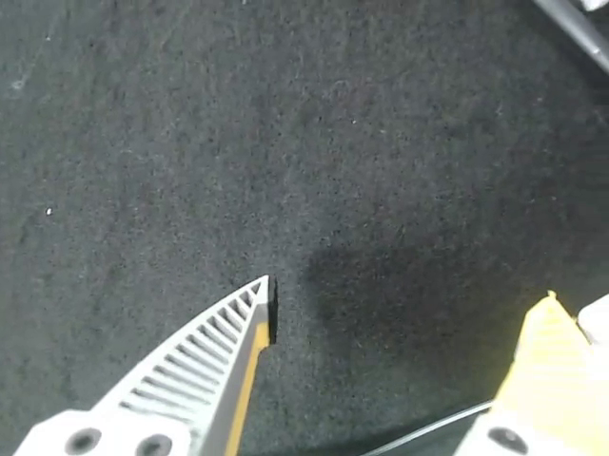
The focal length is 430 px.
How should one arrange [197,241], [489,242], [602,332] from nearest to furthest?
[602,332] < [489,242] < [197,241]

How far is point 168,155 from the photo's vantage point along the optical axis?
15.3 centimetres

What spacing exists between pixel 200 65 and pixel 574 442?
0.473ft

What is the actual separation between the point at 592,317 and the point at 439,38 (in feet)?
0.29

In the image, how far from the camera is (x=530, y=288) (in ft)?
0.41

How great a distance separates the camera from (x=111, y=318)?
15.8 centimetres

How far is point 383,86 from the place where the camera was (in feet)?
0.44

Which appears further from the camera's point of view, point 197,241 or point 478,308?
point 197,241

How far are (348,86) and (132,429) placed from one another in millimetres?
110

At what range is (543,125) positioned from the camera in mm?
123

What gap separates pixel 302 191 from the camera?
0.461 feet

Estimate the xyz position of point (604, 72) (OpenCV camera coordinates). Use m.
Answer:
(0.086, -0.042, 0.120)

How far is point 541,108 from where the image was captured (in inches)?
4.86

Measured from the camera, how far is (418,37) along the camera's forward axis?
132 millimetres

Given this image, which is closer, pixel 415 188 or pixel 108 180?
pixel 415 188

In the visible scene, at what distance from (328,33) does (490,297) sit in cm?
9.5

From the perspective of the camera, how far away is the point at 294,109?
14.1 centimetres

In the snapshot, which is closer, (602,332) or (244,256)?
(602,332)

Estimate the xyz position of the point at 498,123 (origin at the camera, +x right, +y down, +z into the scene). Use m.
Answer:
(0.059, -0.029, 0.126)

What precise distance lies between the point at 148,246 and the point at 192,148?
0.04 meters

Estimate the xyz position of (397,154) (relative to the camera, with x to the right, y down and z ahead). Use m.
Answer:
(0.031, -0.021, 0.133)

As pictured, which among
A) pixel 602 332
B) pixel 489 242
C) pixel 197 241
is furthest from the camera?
pixel 197 241
